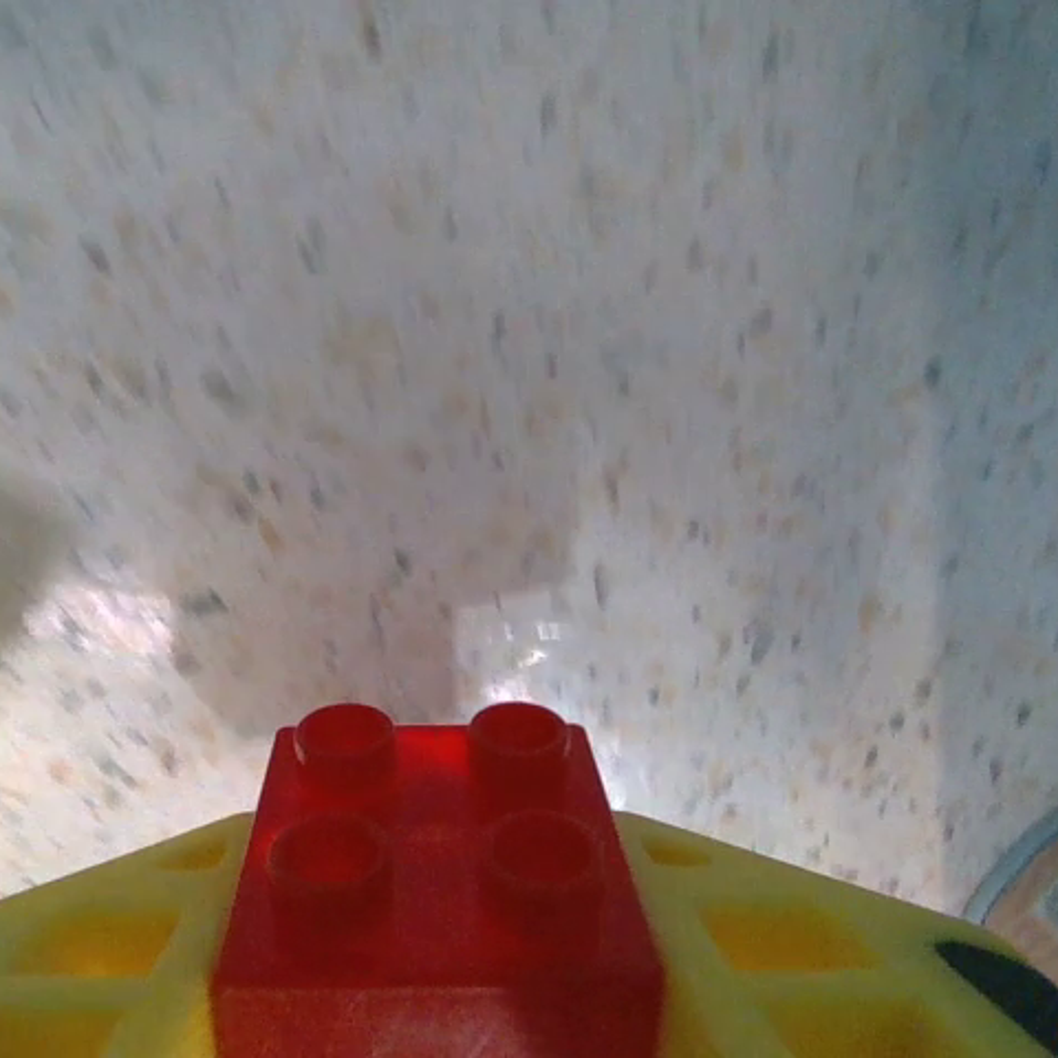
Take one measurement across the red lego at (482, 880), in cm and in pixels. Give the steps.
True size ~ 3.2 cm
Edge pixels: (241, 880), (631, 880)
Size in pixels = 631 - 241 = 390 px
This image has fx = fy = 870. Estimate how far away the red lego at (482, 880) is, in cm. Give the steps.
Distance = focal length * true size / size in pixels = 870 * 3.2 / 390 = 7.1 cm
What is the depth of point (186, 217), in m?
0.102
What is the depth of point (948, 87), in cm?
10.5
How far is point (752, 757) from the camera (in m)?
0.131
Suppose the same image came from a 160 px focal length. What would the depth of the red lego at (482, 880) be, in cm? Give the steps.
Distance = focal length * true size / size in pixels = 160 * 3.2 / 390 = 1.3 cm
